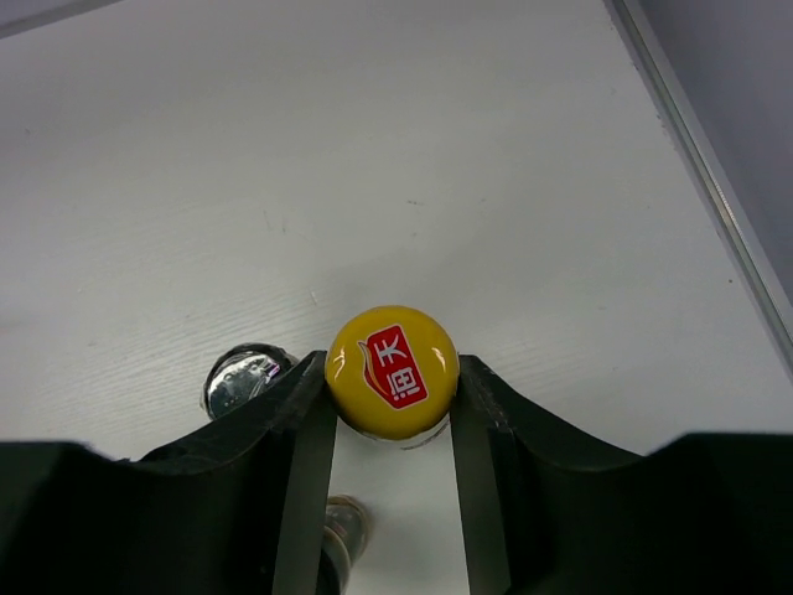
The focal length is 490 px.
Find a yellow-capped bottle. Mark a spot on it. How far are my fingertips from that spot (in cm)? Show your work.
Where the fingertips would meet: at (392, 364), depth: about 14.9 cm
Yellow-capped bottle: at (392, 366), depth: about 11.6 cm
Forward = object depth - fingertip depth = 11.6 - 14.9 = -3.3 cm
Right of the fingertips: about 0.0 cm
Down from the fingertips: about -0.4 cm
Distance = sqrt(forward^2 + right^2 + down^2) = sqrt((-3.3)^2 + 0.0^2 + (-0.4)^2) = 3.3 cm
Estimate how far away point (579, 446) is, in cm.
7.5
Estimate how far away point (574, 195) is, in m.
0.32
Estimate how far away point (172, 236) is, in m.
0.34
